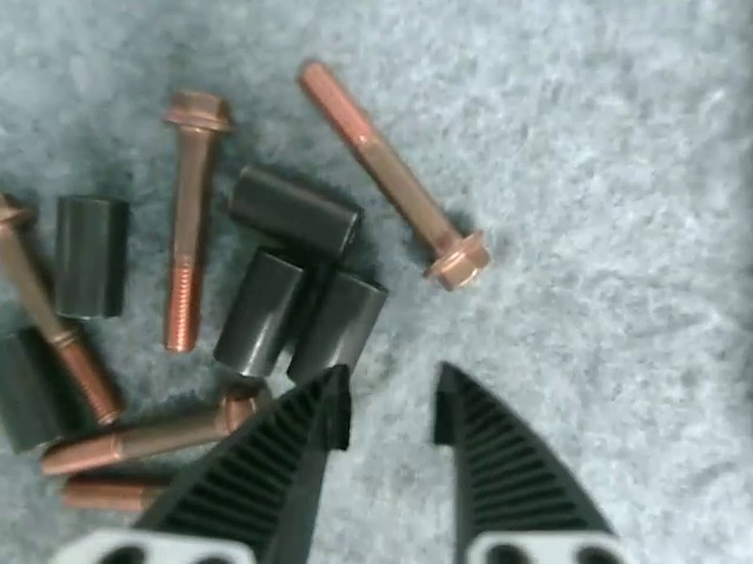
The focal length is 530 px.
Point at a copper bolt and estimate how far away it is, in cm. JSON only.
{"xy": [200, 114], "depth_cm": 14.4}
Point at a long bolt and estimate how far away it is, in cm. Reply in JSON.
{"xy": [85, 492], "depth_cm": 16.0}
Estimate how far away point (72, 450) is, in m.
0.158
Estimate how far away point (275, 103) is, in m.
0.155
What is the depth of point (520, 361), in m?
0.154
